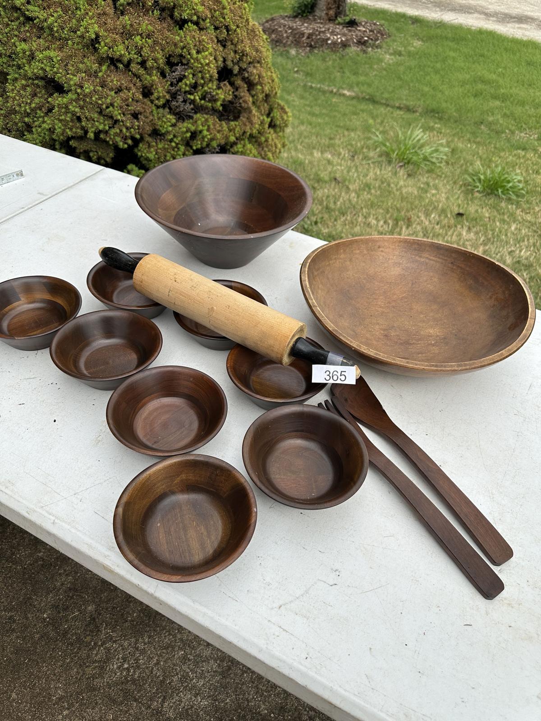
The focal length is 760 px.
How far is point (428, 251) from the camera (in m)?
1.16
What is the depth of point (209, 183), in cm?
124.7
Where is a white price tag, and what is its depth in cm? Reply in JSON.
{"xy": [333, 374], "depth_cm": 94.2}
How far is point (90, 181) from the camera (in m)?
1.49
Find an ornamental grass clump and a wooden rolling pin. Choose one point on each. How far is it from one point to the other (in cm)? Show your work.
Ornamental grass clump: at (411, 148), depth ~ 274.6 cm
Wooden rolling pin: at (223, 310), depth ~ 100.8 cm
Offset in the image plane ~ 90.7 cm
Depth offset = 274.6 - 100.8 = 173.8 cm
Straight-line distance = sqrt(offset in the image plane**2 + depth offset**2) = sqrt(90.7**2 + 173.8**2) = 196.0 cm
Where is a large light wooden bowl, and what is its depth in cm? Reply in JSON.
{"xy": [418, 303], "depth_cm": 112.2}
